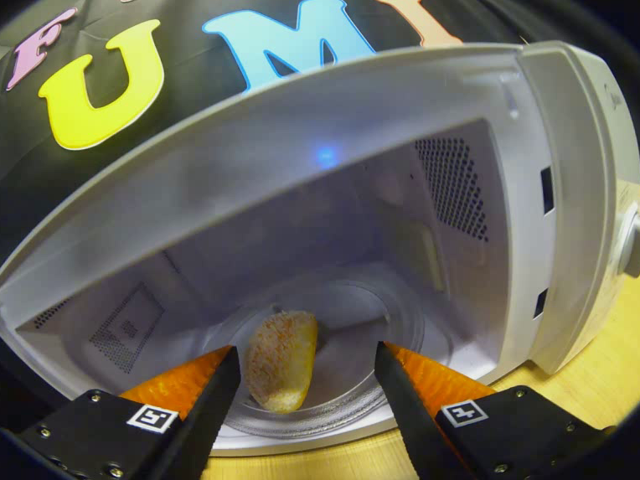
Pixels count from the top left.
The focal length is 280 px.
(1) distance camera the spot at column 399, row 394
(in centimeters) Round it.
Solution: Around 10 centimeters
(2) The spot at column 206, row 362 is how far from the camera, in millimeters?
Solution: Around 113 millimeters
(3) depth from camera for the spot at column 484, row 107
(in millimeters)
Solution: Around 64 millimeters
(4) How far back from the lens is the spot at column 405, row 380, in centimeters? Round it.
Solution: Around 10 centimeters
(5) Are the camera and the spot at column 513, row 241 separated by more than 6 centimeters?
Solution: Yep
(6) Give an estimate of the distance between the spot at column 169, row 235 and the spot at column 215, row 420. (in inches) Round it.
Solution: Around 4 inches
